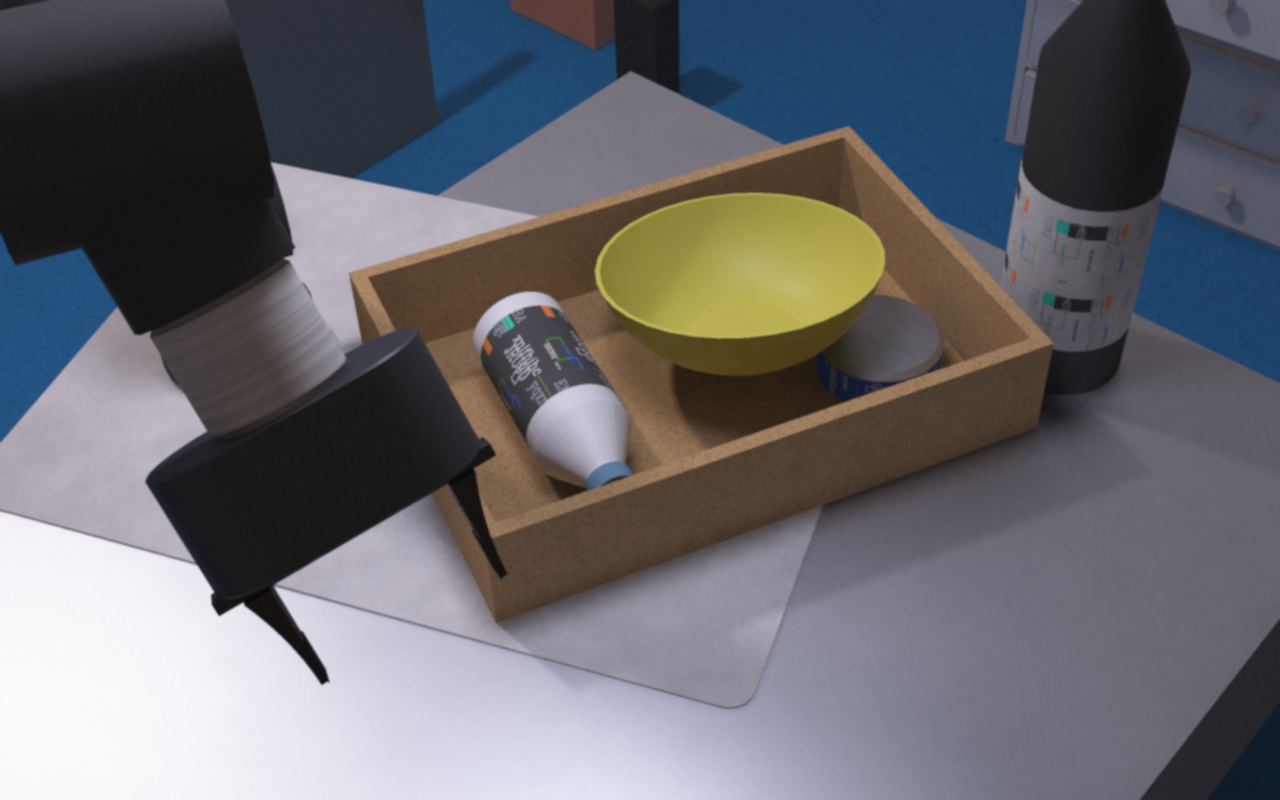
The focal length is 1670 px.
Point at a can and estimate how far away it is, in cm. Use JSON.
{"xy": [881, 349], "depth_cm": 110.0}
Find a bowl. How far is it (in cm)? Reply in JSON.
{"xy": [741, 280], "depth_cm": 116.5}
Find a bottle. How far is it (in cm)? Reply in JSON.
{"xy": [554, 390], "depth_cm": 103.8}
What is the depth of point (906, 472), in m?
1.069
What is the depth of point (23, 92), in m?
0.529
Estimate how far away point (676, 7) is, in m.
2.608
